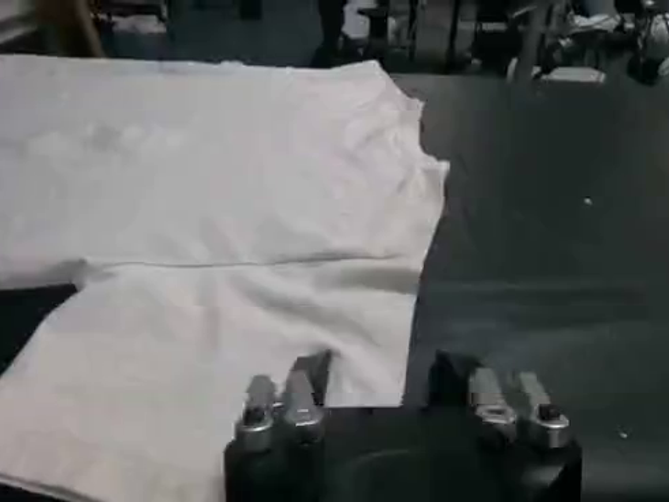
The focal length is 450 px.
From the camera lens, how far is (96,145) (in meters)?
0.383

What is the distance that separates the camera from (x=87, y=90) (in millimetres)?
480

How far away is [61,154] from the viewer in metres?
0.368

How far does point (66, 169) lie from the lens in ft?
1.148

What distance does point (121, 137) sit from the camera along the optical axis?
0.398 meters

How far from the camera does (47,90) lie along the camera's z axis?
1.563ft

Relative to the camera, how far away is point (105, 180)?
0.341 metres

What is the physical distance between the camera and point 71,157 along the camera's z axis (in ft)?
1.196
